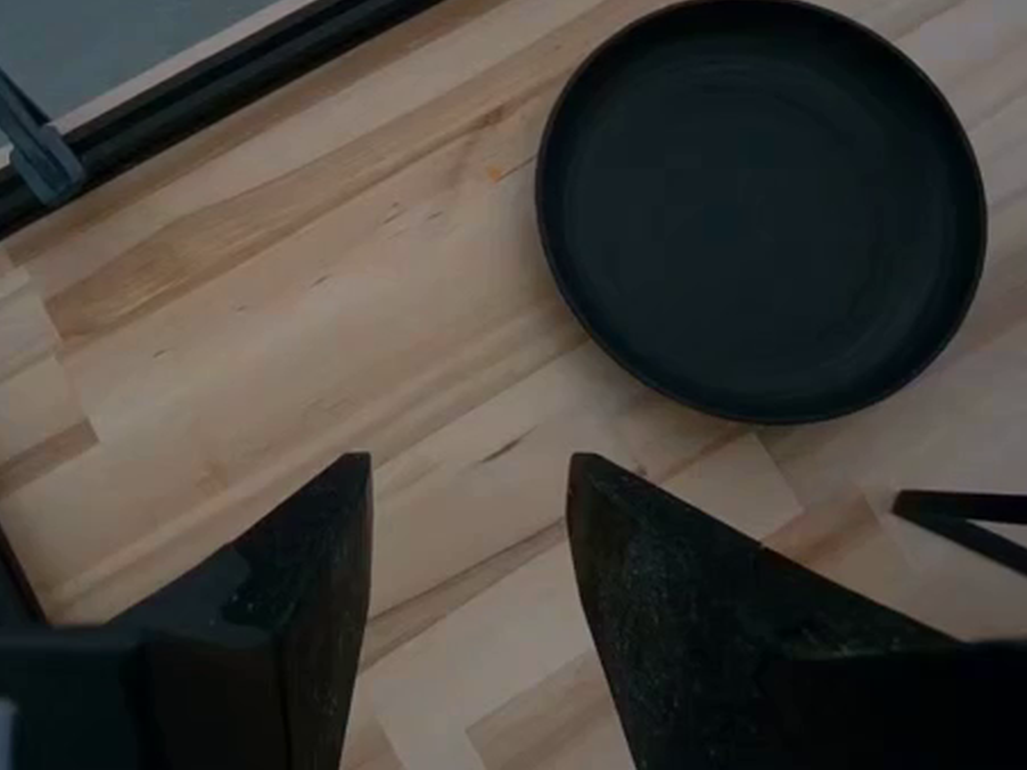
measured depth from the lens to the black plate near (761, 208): 33.9 cm
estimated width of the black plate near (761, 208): 19.5 cm
